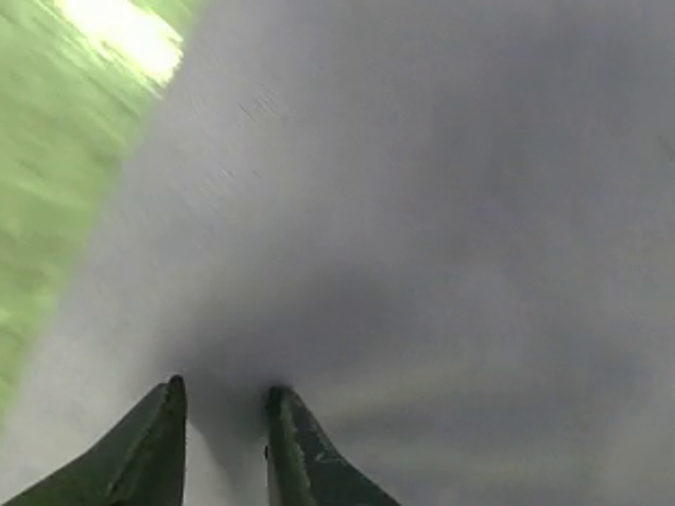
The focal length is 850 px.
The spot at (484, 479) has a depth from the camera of 15.4cm.
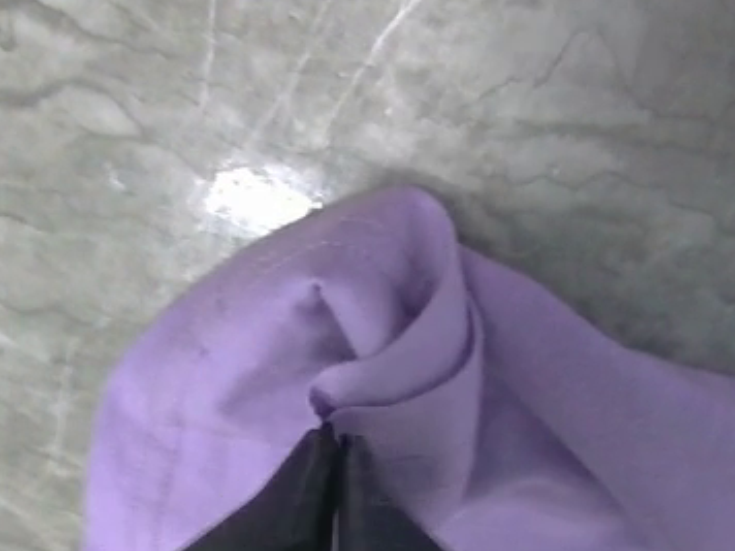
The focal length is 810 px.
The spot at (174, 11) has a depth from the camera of 15.0cm.
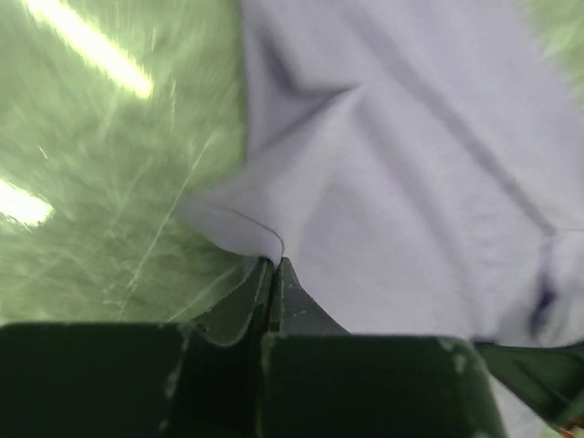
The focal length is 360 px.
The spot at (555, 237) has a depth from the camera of 37.6cm.
